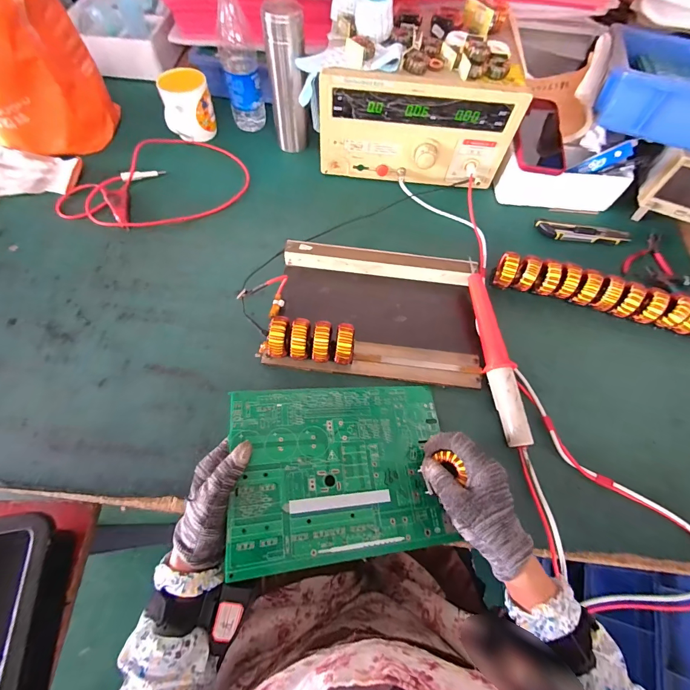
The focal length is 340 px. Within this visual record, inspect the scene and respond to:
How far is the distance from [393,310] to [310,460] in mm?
249

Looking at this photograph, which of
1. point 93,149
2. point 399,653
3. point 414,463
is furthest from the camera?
point 93,149

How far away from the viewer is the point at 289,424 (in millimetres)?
380

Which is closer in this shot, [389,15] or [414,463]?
[414,463]

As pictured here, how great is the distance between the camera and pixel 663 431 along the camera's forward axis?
46.1 cm

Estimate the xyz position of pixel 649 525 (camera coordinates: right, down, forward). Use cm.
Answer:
(36.0, 21.3, 39.8)

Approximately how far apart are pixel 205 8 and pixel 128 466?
0.850m

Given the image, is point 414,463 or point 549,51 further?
point 549,51

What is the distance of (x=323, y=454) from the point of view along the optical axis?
1.249 ft

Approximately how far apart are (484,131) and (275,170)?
371 millimetres

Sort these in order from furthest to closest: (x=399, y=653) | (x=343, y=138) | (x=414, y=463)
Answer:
(x=343, y=138) → (x=414, y=463) → (x=399, y=653)

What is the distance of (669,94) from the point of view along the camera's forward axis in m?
0.474

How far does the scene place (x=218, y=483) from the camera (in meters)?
0.323

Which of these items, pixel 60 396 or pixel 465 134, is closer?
pixel 60 396

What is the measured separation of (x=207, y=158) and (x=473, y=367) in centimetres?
59.2

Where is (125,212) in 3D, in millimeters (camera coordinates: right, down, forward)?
(-362, -218, 557)

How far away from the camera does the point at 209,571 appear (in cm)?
32.8

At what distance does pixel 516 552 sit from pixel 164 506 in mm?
363

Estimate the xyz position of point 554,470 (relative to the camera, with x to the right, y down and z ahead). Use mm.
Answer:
(260, 156, 419)

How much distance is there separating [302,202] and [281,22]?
0.806 ft

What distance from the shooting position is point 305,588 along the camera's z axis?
440mm

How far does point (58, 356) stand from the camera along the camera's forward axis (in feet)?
1.480

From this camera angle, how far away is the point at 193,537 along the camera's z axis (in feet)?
1.040
